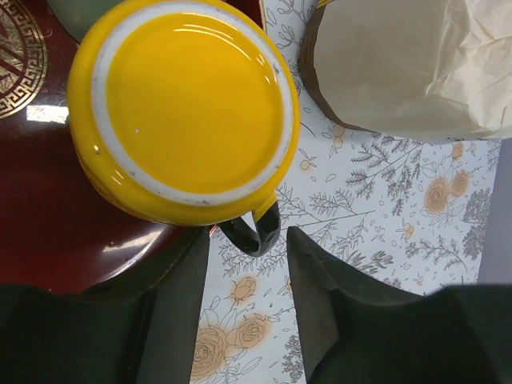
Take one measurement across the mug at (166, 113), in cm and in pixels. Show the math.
Real size ≈ 8.1 cm
Opposite edges: (67, 94), (297, 140)
Apparent size = √((297 − 67)² + (140 − 94)²) = 235 px
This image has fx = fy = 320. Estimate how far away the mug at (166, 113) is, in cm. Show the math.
Depth = focal length × real size / apparent size = 320 × 8.1 / 235 = 11.0 cm
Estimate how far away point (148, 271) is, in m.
0.088
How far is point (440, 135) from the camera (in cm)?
17.9
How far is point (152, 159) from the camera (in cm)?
10.2
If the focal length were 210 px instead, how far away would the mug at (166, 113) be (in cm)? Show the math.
Depth = focal length × real size / apparent size = 210 × 8.1 / 235 = 7.2 cm
